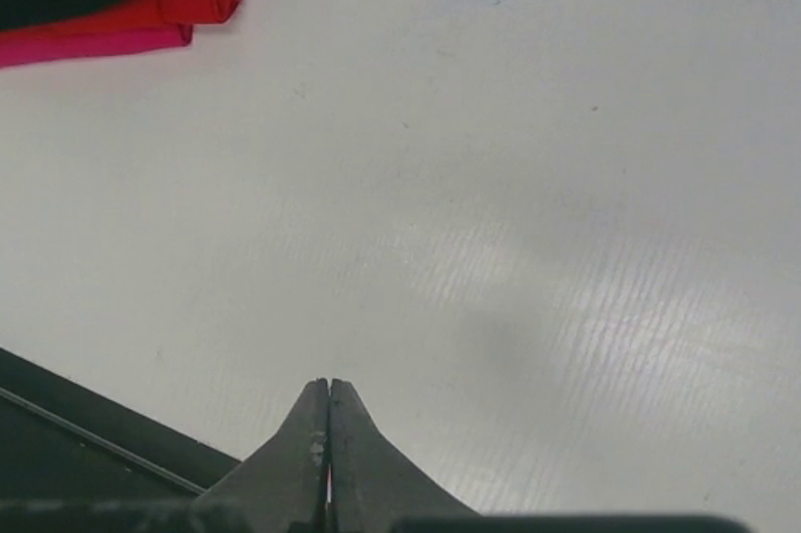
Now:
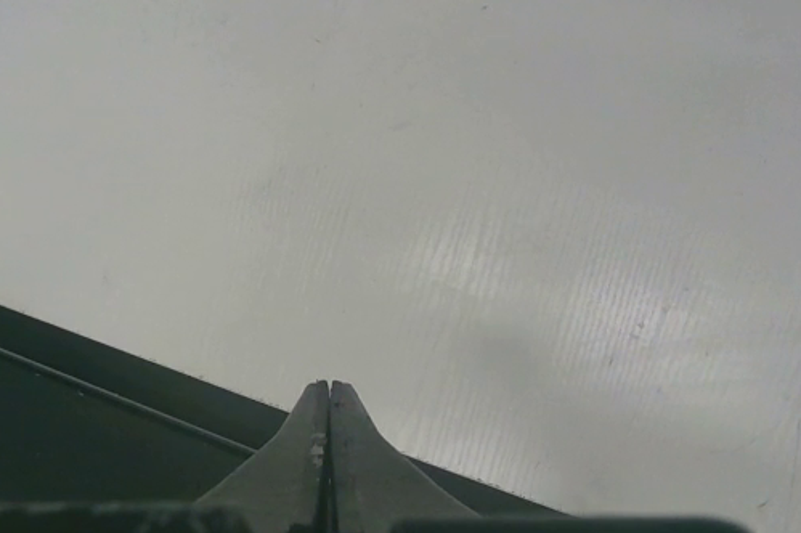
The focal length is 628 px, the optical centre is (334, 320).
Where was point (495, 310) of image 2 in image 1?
[578, 428]
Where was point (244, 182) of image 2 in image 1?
[314, 267]
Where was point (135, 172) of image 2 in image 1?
[195, 244]
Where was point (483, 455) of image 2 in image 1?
out of view
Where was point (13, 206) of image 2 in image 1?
[61, 266]
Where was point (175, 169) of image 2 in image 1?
[239, 246]
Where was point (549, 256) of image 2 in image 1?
[641, 378]
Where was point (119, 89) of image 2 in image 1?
[181, 154]
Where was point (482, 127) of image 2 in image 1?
[577, 235]
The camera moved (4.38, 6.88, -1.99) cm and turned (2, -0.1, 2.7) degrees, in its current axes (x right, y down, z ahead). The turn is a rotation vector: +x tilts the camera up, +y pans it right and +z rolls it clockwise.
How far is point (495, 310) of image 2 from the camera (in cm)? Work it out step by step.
Same point in image 1: (578, 428)
Lens distortion: small
Corrected for the turn = (578, 428) rotated by (-2, 0.1, -2.7) degrees = (586, 439)
Shift in y = 439 - 310 = 129 px
Pixels from centre = 439 - 320 = 119 px
Depth = (focal length · move down - pixels from centre · move ahead) / shift = (628 · 6.88 - 119 · (-1.99)) / 129 = (4320.64 - (-236.81)) / 129 = 4557.45 / 129 = 35.3 cm
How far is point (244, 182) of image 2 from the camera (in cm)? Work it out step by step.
Same point in image 1: (314, 267)
Lens distortion: small
Corrected for the turn = (314, 267) rotated by (-2, 0.1, -2.7) degrees = (313, 290)
Shift in y = 290 - 182 = 108 px
Pixels from centre = 290 - 320 = -30 px
Depth = (focal length · move down - pixels from centre · move ahead) / shift = (628 · 6.88 - (-30) · (-1.99)) / 108 = (4320.64 - 59.7) / 108 = 4260.94 / 108 = 39.5 cm
